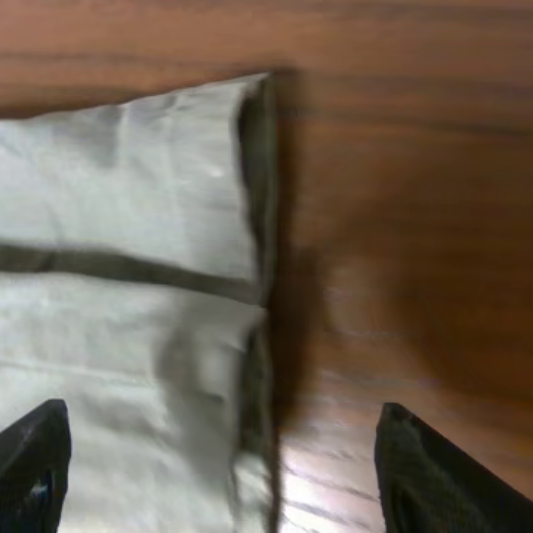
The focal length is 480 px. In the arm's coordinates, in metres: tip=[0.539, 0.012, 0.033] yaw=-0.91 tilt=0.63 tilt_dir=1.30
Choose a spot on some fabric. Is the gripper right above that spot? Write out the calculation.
Fabric: at (9, 264)
Where the gripper would land: (283, 400)
Gap right in the image ≈ -0.099 m
Gap up in the image ≈ 0.039 m
Image right, in the arm's axes = (cos(yaw), sin(yaw)) = (cos(-0.91), sin(-0.91)) = (0.614, -0.790)
Image up, in the arm's axes = (-sin(yaw), cos(yaw)) = (0.790, 0.614)
Move = gap right × image right + gap up × image up = -0.099 × (0.614, -0.790) + 0.039 × (0.790, 0.614) = (-0.030, 0.102) m
Target = tip + move = (0.539, 0.012) + (-0.030, 0.102) = (0.509, 0.114) m
Length of the move = √((-0.030)² + 0.102²) = 0.106 m
Lined up (within 0.02 m)? 0.106 ≥ 0.02, so no
